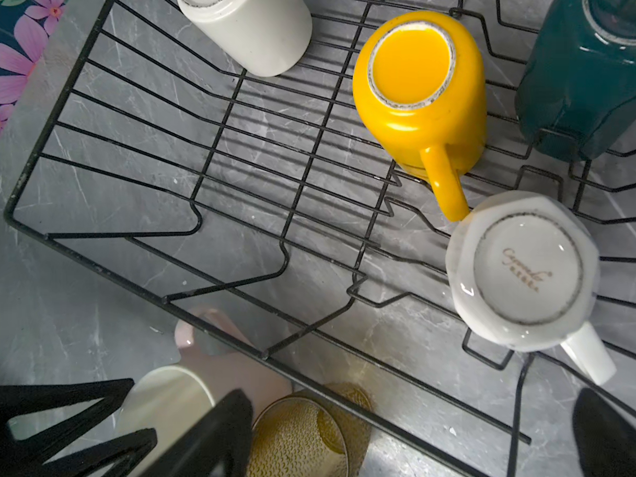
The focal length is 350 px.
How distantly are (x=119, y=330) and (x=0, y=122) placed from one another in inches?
15.80

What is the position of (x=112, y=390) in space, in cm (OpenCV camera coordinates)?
(-13.5, 9.6, 29.2)

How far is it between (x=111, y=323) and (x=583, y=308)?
0.447 m

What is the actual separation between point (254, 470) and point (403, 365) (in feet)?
0.400

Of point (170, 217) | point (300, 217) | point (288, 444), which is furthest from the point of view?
point (170, 217)

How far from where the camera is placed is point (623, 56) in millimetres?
128

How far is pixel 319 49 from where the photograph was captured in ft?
1.175

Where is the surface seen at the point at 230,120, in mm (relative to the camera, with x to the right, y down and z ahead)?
(-87, -119, 398)

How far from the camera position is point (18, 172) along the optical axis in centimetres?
54.0

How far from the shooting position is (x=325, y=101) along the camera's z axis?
0.347 meters

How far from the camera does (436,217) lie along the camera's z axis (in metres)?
0.287

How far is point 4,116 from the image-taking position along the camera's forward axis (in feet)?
2.052

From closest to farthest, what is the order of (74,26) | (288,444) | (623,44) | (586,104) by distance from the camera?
(623,44) < (586,104) < (288,444) < (74,26)

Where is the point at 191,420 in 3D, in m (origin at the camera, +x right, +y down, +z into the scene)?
(-0.086, 0.122, 0.295)

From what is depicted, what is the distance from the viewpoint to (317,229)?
1.105 feet

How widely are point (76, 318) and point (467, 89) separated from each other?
1.522 feet

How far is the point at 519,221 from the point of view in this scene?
14.0 centimetres

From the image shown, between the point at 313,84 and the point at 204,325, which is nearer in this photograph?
the point at 204,325

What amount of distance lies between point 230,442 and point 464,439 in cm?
22.8

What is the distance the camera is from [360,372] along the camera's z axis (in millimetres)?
307

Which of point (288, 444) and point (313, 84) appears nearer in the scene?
point (288, 444)

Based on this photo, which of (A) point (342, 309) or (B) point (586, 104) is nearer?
(B) point (586, 104)

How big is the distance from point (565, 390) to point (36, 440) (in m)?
0.346
